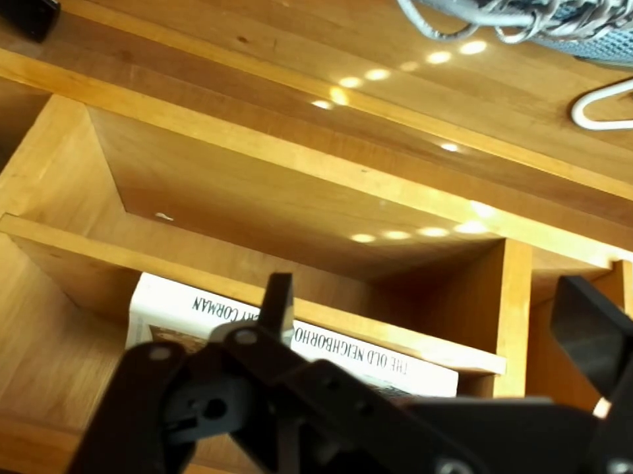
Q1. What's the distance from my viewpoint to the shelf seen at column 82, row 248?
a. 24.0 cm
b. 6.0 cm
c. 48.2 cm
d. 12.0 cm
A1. a.

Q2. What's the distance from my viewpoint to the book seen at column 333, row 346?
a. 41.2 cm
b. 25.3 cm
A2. b.

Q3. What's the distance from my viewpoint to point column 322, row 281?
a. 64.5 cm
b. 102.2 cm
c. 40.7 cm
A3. c.

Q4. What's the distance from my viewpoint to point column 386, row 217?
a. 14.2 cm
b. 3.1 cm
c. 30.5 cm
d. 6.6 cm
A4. c.

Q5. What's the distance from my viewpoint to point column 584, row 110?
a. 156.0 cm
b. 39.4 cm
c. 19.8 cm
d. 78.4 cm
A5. b.

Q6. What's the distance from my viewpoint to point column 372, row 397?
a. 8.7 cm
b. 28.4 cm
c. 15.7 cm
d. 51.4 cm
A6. a.

